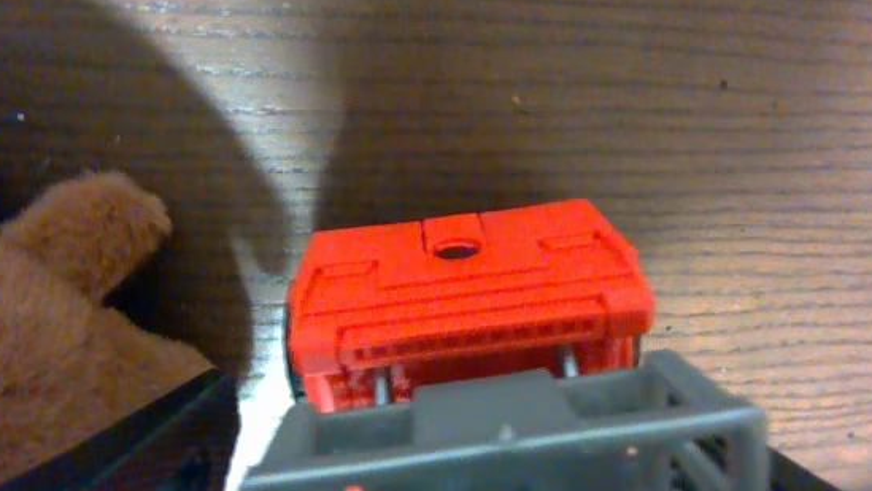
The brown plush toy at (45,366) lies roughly 6.3 cm from the fingertips.
